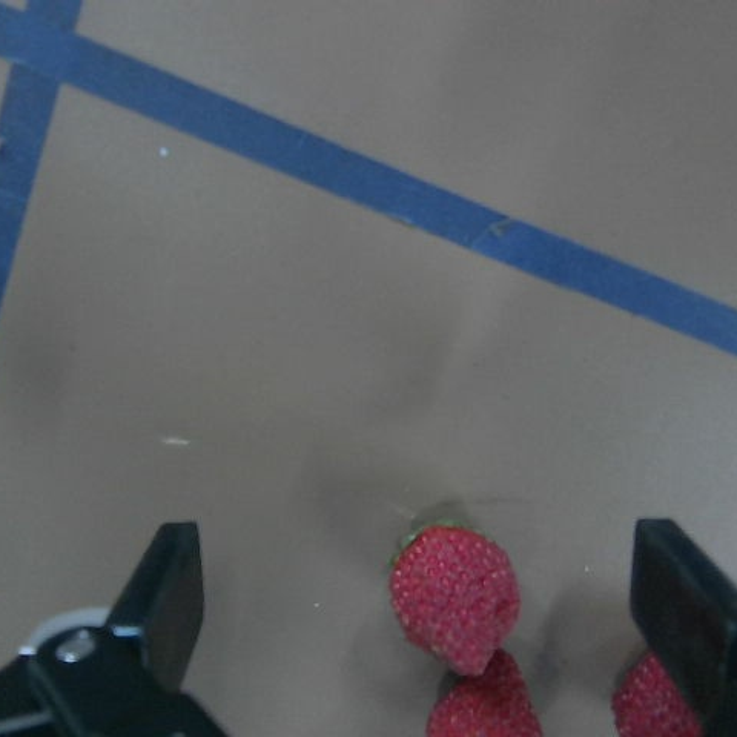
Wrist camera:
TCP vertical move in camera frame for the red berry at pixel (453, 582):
Down
